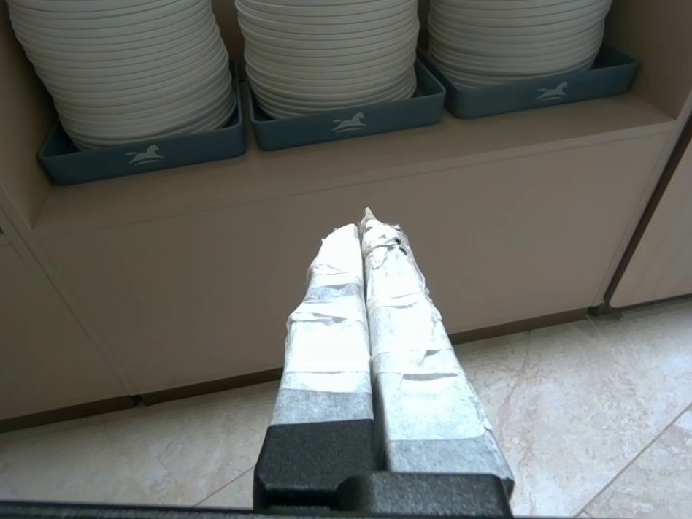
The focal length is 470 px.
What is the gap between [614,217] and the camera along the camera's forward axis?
2.320 ft

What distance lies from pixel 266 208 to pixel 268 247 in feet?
0.203

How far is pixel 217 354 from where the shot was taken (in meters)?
0.738

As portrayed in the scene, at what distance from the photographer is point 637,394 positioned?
2.552 feet

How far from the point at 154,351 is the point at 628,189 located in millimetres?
730

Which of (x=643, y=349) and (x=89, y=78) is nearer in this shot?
(x=89, y=78)

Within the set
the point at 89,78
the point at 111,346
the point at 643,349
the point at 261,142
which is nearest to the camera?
the point at 89,78

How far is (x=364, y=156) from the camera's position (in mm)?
599

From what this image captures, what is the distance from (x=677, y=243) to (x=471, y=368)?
14.86 inches

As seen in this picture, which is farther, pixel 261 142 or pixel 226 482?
pixel 226 482

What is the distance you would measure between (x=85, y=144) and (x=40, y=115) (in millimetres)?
74

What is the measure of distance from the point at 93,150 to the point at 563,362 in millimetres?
800

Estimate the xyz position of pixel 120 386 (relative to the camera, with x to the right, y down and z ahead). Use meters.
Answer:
(-0.369, 0.207, 0.743)

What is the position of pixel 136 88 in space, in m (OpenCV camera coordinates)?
(-0.249, -0.202, 0.542)

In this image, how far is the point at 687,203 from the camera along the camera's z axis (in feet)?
2.309

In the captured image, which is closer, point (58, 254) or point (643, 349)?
point (58, 254)

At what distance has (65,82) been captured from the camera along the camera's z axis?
532 mm

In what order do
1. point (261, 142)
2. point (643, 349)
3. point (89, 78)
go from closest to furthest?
point (89, 78) → point (261, 142) → point (643, 349)

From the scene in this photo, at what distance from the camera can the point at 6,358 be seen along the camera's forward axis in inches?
25.62

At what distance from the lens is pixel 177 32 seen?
54.0 centimetres

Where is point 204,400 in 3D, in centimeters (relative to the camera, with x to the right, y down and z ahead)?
(-24.9, 24.7, 80.7)

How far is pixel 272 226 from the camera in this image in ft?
1.956

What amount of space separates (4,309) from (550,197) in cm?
74.8
